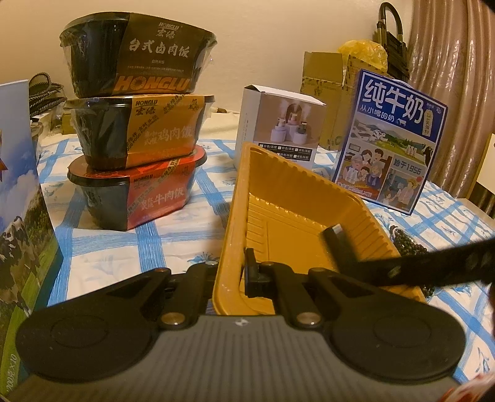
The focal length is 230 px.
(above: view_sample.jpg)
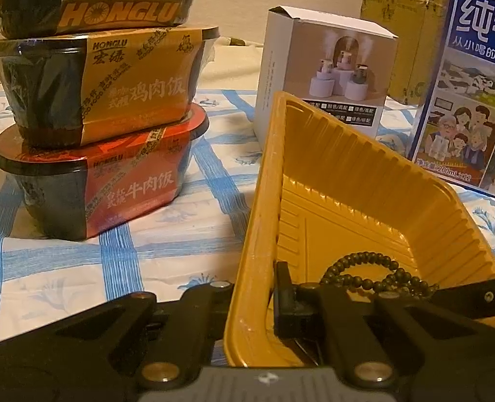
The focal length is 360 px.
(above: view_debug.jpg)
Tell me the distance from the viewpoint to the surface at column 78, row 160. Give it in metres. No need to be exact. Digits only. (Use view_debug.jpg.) 0.24
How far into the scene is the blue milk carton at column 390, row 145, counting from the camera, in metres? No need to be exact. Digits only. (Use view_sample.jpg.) 0.42
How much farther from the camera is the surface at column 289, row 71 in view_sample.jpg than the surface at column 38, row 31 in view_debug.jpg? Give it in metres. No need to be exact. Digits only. 0.98
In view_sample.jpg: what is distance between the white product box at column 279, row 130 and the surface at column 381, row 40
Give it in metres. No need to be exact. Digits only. 1.61
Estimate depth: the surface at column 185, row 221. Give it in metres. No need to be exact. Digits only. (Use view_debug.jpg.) 0.34
